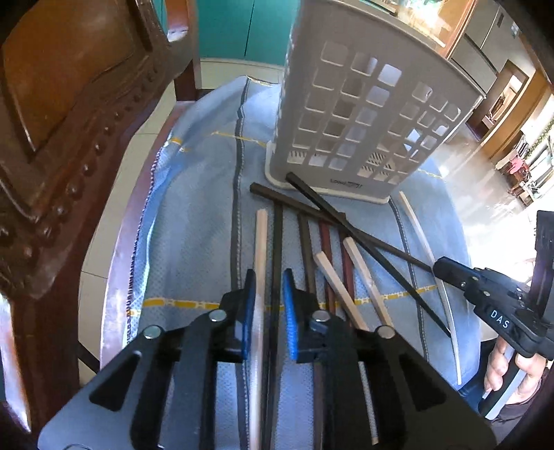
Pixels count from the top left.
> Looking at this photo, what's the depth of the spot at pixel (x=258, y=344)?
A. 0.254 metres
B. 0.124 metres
B. 0.124 metres
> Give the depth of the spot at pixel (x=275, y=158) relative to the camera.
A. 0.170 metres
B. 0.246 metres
A. 0.170 metres
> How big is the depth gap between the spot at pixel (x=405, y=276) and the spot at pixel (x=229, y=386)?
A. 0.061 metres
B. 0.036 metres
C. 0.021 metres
A. 0.061 metres
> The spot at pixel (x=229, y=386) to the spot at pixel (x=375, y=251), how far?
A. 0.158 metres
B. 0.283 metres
A. 0.158 metres
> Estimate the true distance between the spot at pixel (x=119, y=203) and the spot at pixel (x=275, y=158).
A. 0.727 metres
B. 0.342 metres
A. 0.727 metres
